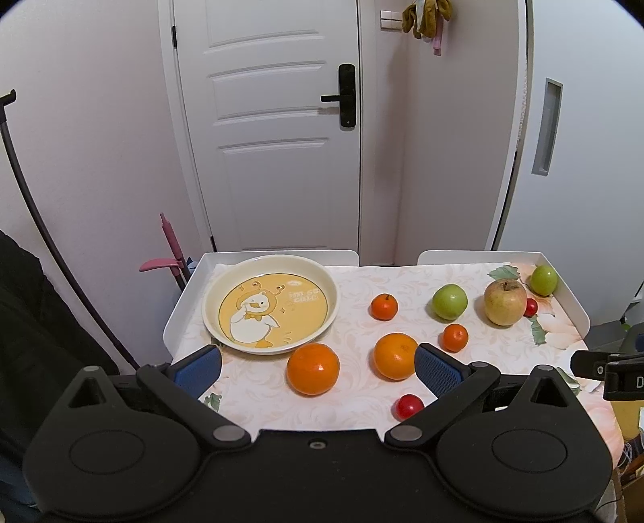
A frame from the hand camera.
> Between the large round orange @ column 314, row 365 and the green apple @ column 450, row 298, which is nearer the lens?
It's the large round orange.
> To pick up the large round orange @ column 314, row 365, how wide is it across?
The large round orange @ column 314, row 365: about 5.9 centimetres.
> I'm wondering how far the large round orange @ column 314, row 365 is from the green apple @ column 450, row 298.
Roughly 21.4 centimetres.
